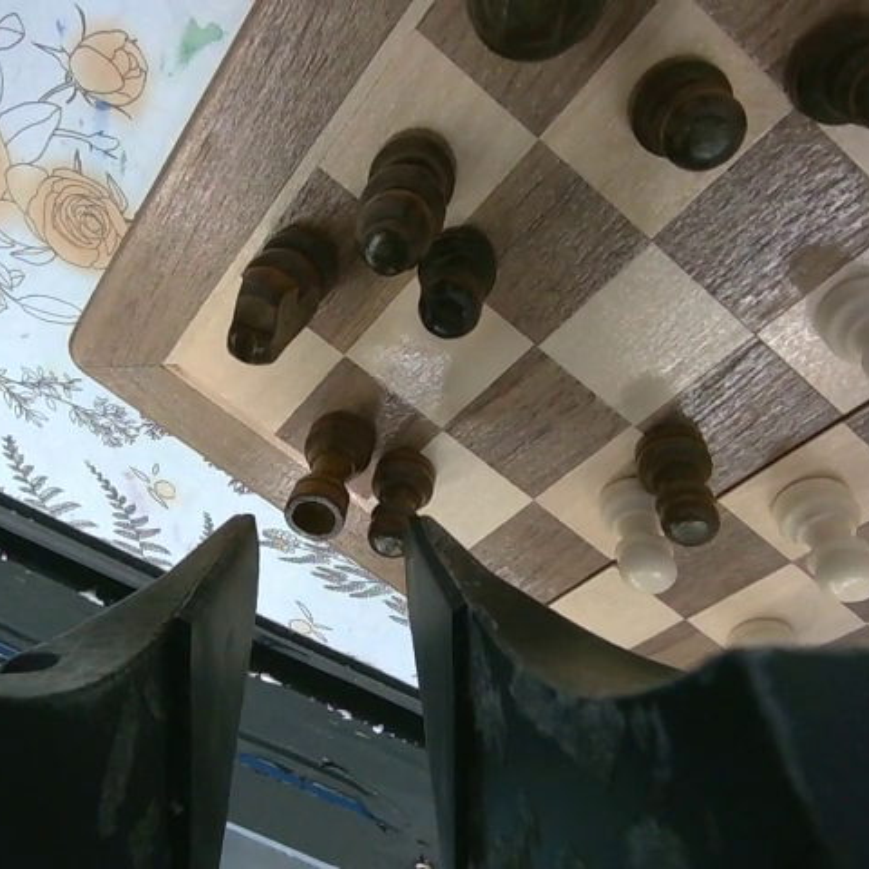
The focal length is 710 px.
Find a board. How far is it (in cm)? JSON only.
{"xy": [659, 288], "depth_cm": 14.1}
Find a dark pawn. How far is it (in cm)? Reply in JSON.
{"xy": [687, 118], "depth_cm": 10.2}
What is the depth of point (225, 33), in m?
0.154
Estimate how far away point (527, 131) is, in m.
0.130
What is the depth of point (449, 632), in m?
0.094
